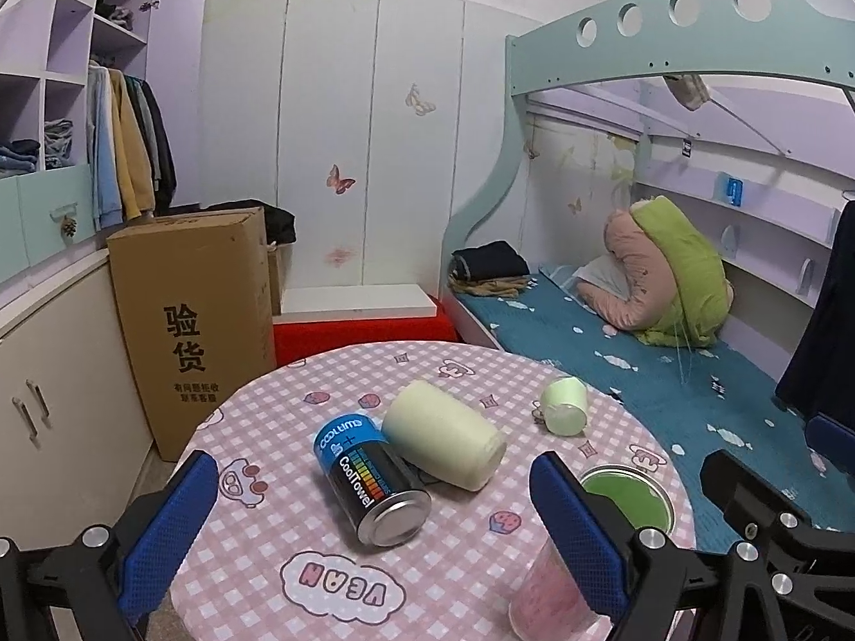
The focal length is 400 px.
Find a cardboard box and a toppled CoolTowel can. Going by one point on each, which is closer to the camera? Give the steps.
Cardboard box: pixel (189, 278), depth ≈ 99.3 cm
Toppled CoolTowel can: pixel (382, 499), depth ≈ 27.1 cm
Comparison: 27.1 < 99.3
Answer: toppled CoolTowel can
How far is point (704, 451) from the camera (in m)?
0.726
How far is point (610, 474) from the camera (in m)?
0.196
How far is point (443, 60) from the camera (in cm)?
140.6
